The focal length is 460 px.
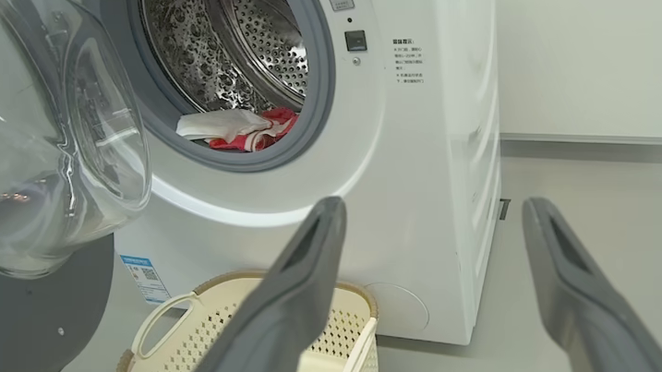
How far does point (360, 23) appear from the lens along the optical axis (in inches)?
18.40

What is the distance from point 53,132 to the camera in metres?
0.427

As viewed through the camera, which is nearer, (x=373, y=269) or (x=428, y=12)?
(x=428, y=12)

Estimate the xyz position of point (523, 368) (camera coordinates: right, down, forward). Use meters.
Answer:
(0.272, 0.262, 0.602)

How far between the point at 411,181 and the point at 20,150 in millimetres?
353

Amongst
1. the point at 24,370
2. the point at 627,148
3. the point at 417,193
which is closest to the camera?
the point at 24,370

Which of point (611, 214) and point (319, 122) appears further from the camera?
point (611, 214)

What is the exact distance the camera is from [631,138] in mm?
947

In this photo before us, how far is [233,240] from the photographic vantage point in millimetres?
686

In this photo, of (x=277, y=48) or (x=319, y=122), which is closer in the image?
(x=319, y=122)

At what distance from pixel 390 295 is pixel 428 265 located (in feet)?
0.289

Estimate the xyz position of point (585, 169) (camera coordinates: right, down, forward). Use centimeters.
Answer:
(61.7, -4.3, 102.1)

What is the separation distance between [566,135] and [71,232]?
97.0cm

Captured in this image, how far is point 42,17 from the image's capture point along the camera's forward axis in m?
0.450

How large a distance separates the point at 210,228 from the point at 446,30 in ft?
1.418

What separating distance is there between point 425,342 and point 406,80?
424 millimetres

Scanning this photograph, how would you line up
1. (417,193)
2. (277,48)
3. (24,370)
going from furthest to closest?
(277,48), (417,193), (24,370)

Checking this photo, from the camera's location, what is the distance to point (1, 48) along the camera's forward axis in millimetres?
407

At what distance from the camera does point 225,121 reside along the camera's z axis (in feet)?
2.195

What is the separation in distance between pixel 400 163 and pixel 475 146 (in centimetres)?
14.8

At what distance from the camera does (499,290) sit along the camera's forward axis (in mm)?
746

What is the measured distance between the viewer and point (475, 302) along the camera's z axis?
64.1 centimetres

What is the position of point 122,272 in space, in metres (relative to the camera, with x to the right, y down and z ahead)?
(-0.428, 0.184, 1.036)
